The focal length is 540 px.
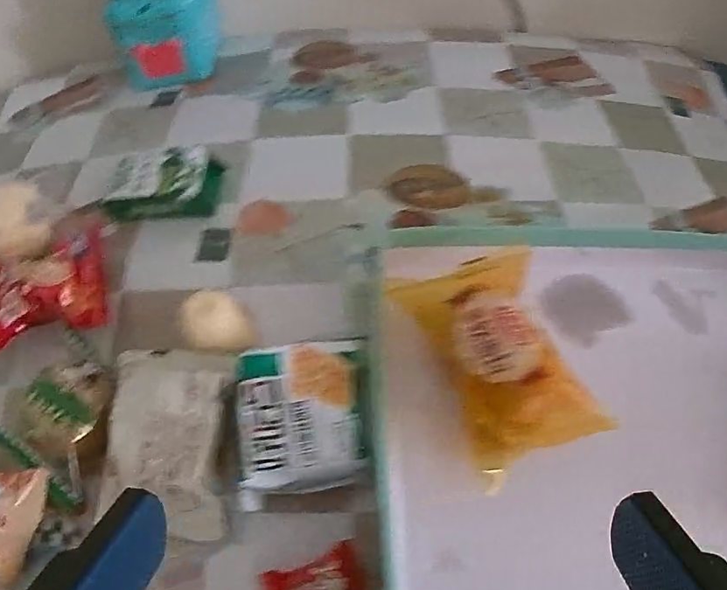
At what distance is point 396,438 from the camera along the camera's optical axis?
0.783 ft

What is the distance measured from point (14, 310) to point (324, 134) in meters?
0.23

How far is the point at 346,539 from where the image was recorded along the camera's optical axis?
0.22 meters

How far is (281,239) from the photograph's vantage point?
0.31 metres

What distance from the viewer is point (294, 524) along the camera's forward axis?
221mm

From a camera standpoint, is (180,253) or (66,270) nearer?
(66,270)

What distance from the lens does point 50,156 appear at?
0.36 meters

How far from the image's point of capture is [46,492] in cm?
21.4

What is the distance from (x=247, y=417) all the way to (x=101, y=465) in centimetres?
8.7

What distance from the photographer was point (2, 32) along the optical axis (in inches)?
15.52

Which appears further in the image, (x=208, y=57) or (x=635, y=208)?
(x=208, y=57)

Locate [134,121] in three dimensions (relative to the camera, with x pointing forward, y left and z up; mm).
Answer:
(379, 179, 137)

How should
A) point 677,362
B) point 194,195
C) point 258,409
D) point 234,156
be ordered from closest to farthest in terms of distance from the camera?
point 258,409 → point 677,362 → point 194,195 → point 234,156

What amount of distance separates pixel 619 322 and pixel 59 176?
1.282 feet

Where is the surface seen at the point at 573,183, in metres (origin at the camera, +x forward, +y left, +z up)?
(0.333, -0.138, 0.076)

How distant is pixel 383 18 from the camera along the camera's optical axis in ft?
1.43

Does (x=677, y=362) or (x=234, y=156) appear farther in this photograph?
(x=234, y=156)

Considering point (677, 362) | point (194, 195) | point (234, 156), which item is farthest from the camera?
point (234, 156)

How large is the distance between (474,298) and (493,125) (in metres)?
0.19

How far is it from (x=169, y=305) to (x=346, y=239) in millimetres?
106

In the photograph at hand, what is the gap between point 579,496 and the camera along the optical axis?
221mm

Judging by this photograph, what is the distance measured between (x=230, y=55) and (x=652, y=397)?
0.41 m

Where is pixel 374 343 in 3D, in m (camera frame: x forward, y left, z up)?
(0.240, -0.005, -0.022)
